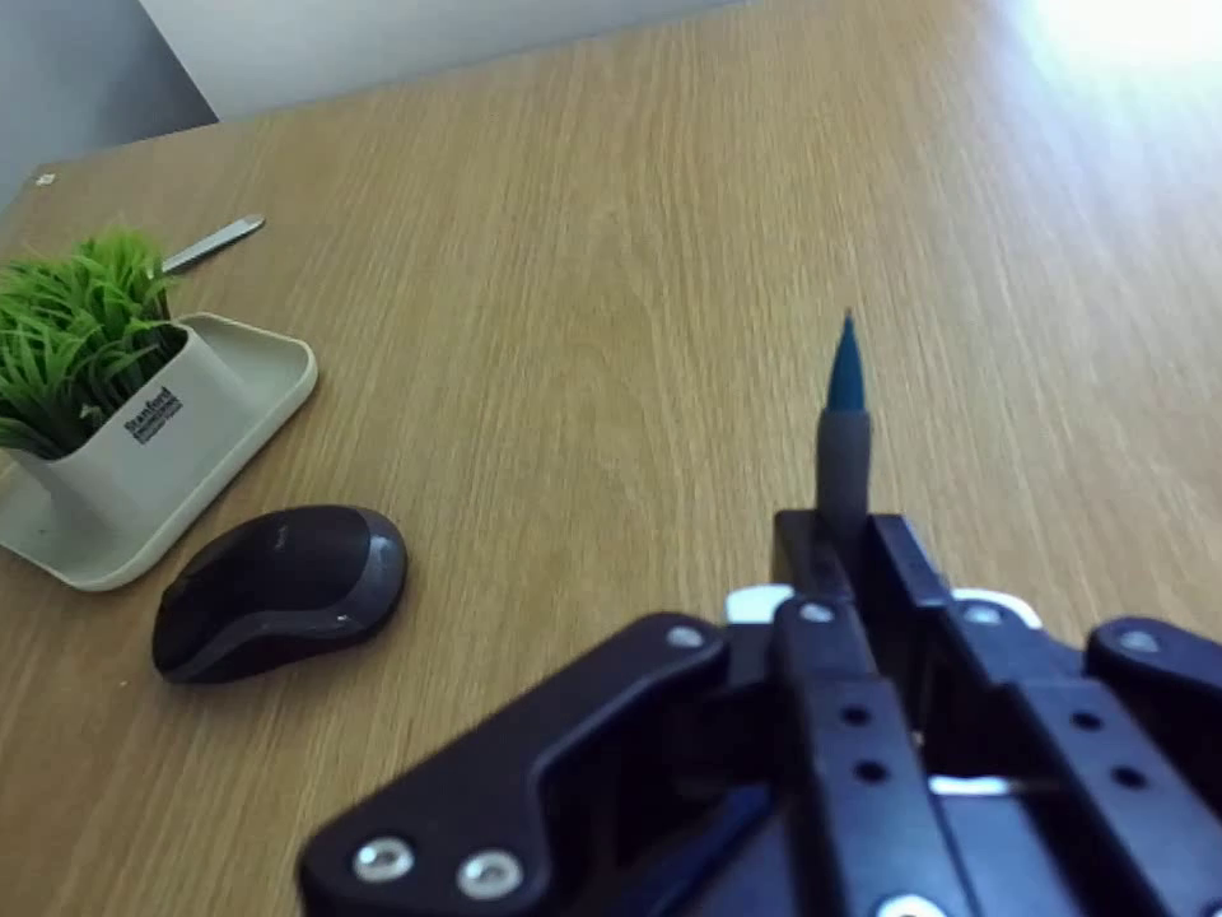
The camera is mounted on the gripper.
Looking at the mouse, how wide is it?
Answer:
Looks like 5.4cm.
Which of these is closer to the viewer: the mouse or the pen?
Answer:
The pen is in front.
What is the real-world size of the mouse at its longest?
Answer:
Maybe 9.3cm.
